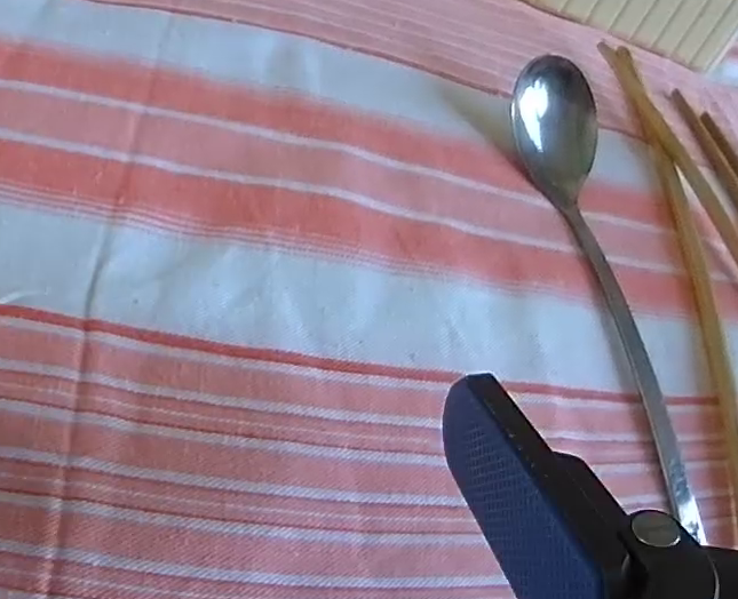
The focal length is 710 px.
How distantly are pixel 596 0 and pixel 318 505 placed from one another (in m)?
0.260

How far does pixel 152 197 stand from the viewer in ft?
0.481

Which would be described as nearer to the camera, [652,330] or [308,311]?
[308,311]

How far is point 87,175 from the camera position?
0.467 feet

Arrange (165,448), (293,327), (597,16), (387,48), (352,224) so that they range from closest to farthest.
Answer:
(165,448) → (293,327) → (352,224) → (387,48) → (597,16)

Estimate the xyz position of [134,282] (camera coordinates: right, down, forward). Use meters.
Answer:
(-0.046, -0.003, 0.134)

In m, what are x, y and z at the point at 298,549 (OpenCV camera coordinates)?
(-0.010, 0.044, 0.120)

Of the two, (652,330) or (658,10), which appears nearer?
(652,330)

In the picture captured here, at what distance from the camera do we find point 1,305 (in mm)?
118

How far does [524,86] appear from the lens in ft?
0.680

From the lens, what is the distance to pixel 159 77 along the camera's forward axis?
0.168 meters

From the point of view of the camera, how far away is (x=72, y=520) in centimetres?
10.4

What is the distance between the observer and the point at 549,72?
20.8 cm

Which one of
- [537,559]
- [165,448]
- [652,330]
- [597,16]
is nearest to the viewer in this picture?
[537,559]

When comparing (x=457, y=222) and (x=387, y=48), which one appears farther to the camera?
(x=387, y=48)

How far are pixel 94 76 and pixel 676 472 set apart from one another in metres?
0.181

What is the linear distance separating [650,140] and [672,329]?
89 millimetres

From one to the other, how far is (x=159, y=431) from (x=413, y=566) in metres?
0.054

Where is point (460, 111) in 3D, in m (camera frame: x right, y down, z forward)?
(0.030, -0.057, 0.214)

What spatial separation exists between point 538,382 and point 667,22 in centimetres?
22.8

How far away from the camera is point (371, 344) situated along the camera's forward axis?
151 millimetres

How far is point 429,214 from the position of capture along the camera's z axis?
0.595ft

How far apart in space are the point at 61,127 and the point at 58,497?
86 mm
